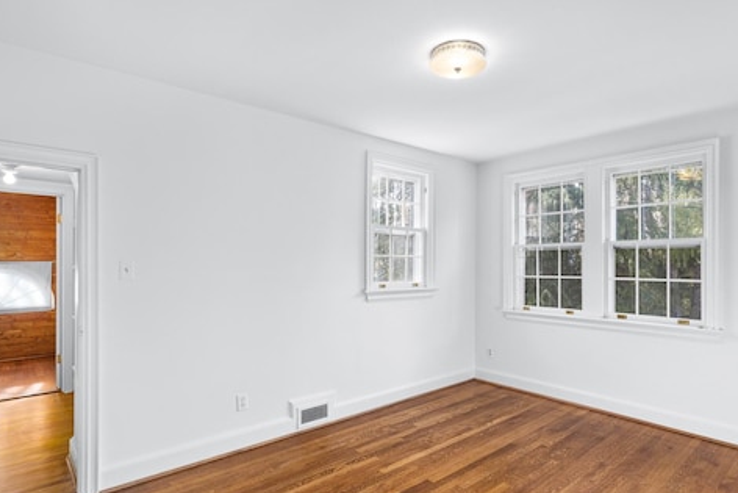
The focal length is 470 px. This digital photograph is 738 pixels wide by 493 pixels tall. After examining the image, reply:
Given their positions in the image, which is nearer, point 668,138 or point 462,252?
point 668,138

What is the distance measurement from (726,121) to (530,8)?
2.33 m

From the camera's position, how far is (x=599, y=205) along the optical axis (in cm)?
423

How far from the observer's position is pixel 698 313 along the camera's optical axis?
3.57m

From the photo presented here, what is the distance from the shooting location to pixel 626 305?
4.06 meters

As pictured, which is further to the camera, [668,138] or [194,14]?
[668,138]

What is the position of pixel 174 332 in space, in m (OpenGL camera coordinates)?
(-1.31, -0.59, -3.32)

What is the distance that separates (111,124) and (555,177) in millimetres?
3779

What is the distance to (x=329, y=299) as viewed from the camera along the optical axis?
13.6 feet

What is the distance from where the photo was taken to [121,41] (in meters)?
2.76

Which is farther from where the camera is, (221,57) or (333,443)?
(333,443)

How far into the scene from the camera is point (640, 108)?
3.46m

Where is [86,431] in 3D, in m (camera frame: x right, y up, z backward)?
(-1.68, -1.11, -2.95)

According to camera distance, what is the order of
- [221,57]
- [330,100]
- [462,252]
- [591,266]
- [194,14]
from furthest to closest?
[462,252] > [591,266] > [330,100] > [221,57] > [194,14]

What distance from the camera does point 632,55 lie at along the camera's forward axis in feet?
8.59

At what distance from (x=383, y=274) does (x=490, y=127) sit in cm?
170

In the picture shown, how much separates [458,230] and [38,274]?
6034mm

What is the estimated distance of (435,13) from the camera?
2.30 m

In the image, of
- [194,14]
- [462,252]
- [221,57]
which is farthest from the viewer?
[462,252]

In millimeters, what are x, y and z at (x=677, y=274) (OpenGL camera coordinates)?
(2589, -235, -3698)

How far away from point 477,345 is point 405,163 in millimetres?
2264

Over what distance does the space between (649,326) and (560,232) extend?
4.12ft

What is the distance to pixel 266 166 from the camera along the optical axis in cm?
377
